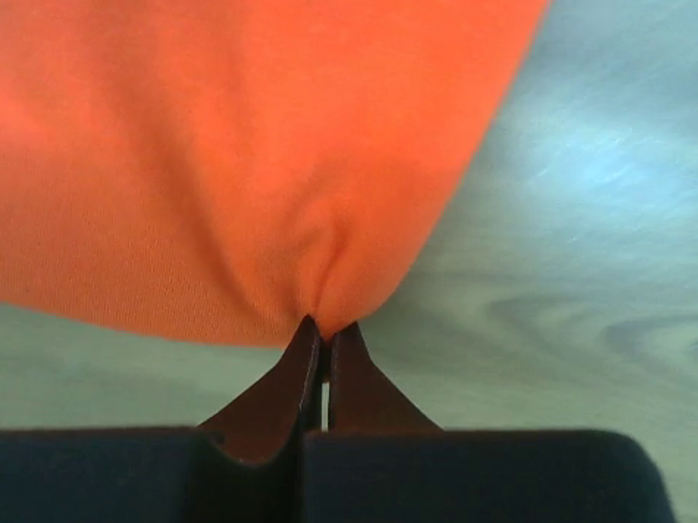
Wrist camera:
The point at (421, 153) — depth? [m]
Seen from the camera, the point at (421, 153) lies at a depth of 0.123 meters.

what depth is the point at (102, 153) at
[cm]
Relative to the camera, the point at (102, 153) sits at a depth of 13.1 centimeters.

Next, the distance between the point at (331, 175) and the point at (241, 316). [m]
Measured point to point, the point at (331, 175) and the point at (241, 316) are 0.046 meters apart.

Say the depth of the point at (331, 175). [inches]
The distance from the camera to the point at (331, 175) is 5.0 inches.

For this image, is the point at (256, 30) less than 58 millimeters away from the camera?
No

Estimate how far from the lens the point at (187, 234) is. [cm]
Relative to the camera, the point at (187, 234) sits at a depth of 13.9 centimeters.

